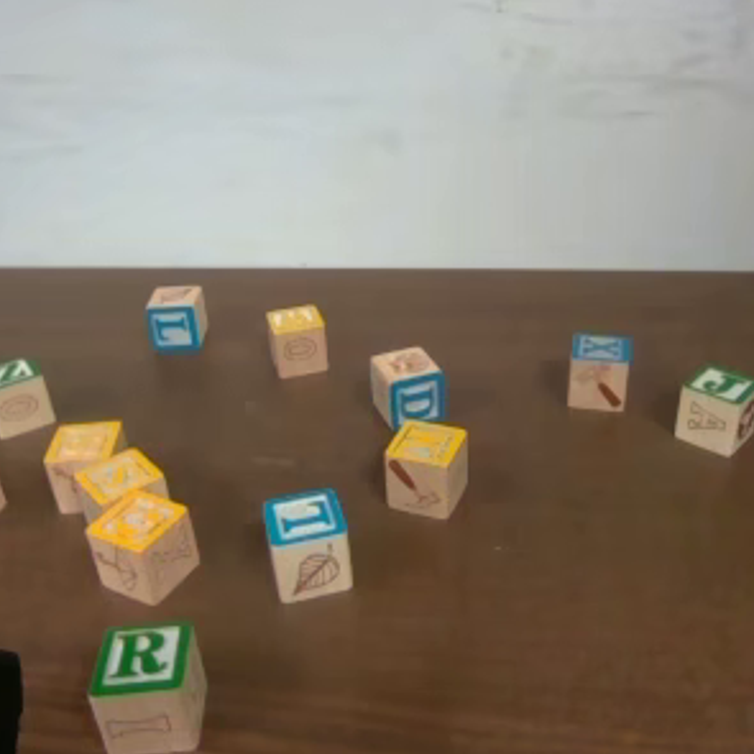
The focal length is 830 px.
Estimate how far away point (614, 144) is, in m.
0.585
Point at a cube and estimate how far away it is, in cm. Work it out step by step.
Pixel: (302, 515)
Opposite edges: (300, 493), (318, 596)
Size in the image = sqrt((318 - 300)**2 + (596 - 493)**2) = 105 px
Actual size ~ 4.2 cm
Distance = focal length * actual size / size in the image = 830 * 4.2 / 105 = 33.2 cm
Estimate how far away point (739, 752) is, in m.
0.271
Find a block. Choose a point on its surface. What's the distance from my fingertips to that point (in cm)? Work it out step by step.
Where the fingertips would meet: at (399, 672), depth ~ 9.5 cm
Block: at (149, 663), depth ~ 27.6 cm
Ahead = object depth - fingertip depth = 27.6 - 9.5 = 18.1 cm
Right of the fingertips ~ -8.4 cm
Down from the fingertips ~ 6.4 cm
Straight-line distance = sqrt(ahead**2 + right**2 + down**2) = sqrt(18.1**2 + (-8.4)**2 + 6.4**2) = 21.0 cm
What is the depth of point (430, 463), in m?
0.369
